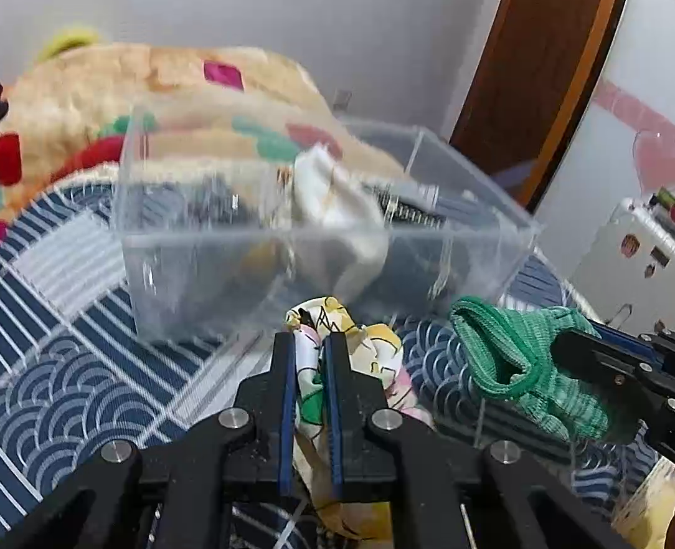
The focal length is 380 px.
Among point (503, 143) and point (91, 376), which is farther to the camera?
point (503, 143)

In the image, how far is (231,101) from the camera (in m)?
0.60

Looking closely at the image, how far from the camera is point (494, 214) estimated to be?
0.883 ft

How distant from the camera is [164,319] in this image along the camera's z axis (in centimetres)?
17.0

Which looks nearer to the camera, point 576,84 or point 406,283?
point 406,283

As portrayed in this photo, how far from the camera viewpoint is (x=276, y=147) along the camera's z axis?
382mm

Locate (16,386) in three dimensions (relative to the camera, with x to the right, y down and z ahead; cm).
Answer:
(-15.2, 5.8, 13.0)

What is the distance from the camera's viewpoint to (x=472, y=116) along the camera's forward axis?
84.14 inches

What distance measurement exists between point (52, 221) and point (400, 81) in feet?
6.76

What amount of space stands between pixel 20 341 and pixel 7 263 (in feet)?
0.24

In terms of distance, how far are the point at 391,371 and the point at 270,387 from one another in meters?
0.04

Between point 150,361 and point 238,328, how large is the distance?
50 millimetres

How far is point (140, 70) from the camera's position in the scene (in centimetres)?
57.2

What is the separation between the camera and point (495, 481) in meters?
0.07

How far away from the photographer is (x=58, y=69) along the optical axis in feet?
1.67

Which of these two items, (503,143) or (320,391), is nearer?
(320,391)

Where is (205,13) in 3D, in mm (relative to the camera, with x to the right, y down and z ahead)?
(-499, -1006, 1168)

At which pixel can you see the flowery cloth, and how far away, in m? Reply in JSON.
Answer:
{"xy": [362, 344], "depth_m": 0.132}
